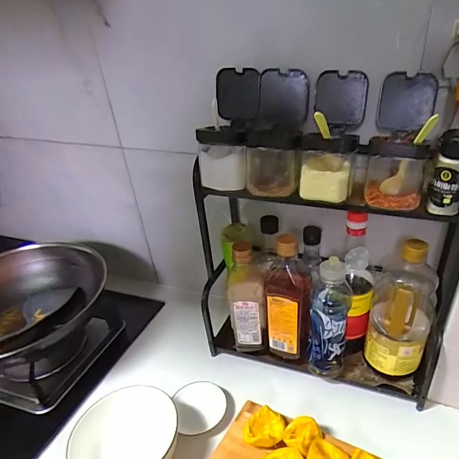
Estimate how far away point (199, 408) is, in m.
0.611
